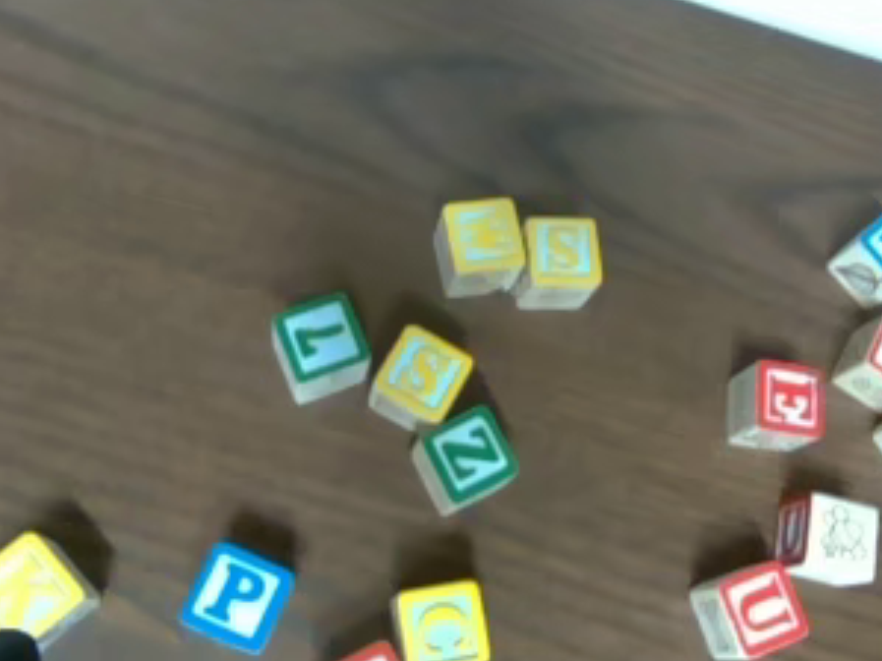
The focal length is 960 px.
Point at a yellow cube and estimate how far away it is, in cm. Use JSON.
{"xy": [441, 612], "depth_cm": 34.4}
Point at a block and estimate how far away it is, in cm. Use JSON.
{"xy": [28, 594], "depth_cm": 31.7}
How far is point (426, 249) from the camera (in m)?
0.419
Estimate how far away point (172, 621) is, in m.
0.352
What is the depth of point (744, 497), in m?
0.413
